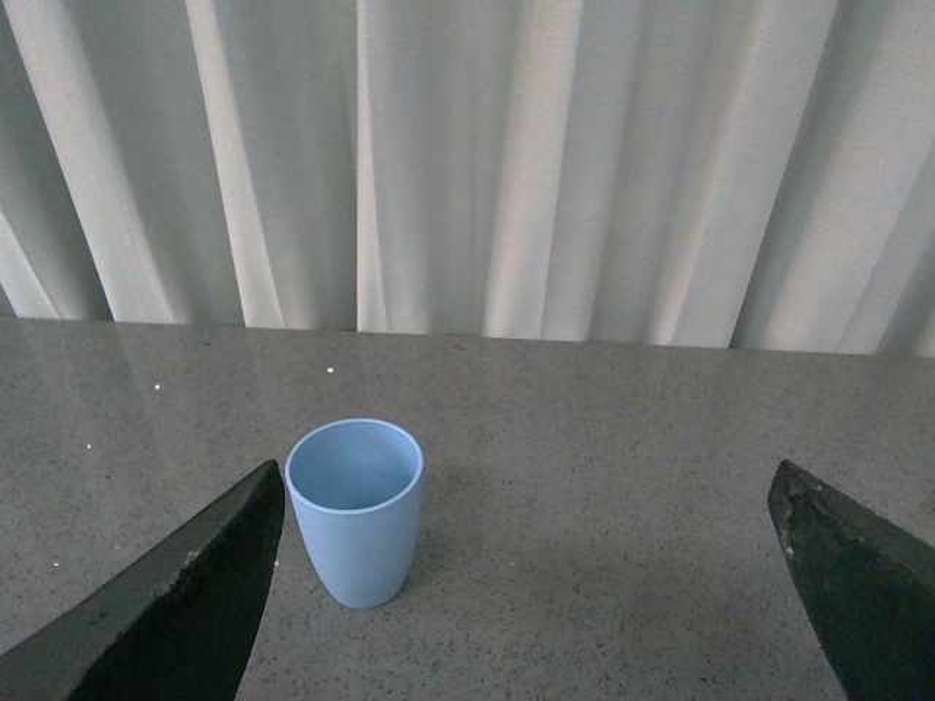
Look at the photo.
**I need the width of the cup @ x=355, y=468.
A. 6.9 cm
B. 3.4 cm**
A

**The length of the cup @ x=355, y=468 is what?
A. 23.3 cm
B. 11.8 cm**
B

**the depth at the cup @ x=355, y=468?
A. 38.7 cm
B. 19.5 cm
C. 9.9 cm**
A

